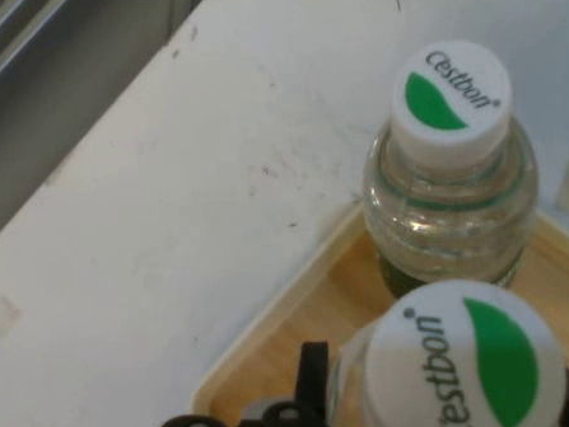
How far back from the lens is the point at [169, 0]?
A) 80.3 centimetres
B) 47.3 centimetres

A

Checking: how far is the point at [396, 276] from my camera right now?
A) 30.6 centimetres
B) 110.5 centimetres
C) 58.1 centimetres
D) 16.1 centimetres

A

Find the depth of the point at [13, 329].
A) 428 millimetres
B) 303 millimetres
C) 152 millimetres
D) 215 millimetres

A

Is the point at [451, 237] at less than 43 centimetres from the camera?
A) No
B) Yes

B

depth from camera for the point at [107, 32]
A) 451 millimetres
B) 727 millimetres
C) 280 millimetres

B

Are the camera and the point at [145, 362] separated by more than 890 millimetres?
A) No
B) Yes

A

